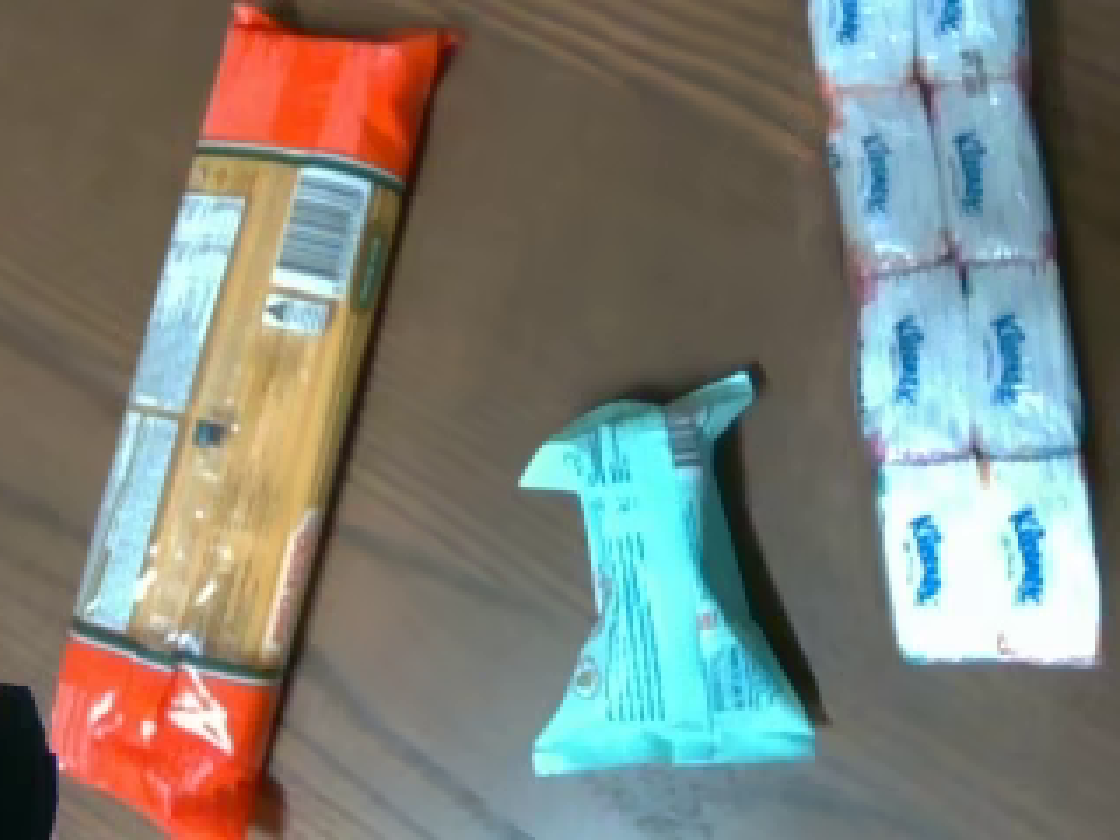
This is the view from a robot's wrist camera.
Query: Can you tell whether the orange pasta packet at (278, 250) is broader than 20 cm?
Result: no
